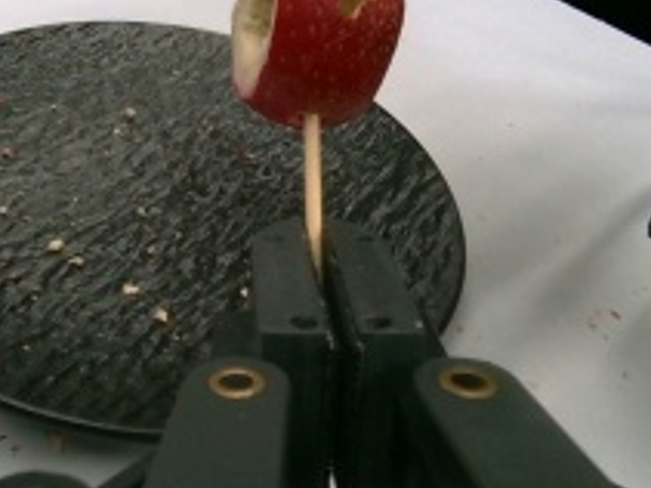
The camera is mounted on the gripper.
How do the spot at 310,387 and the spot at 186,214 compare, which is closer to the camera?
The spot at 310,387.
Which is farther out, the spot at 640,54 or the spot at 103,50?
The spot at 640,54.
Range to the spot at 584,183? (in cm)
33.6 cm.
What's the z-distance of the spot at 470,220 from the camera? (in cm)
28.9 cm.
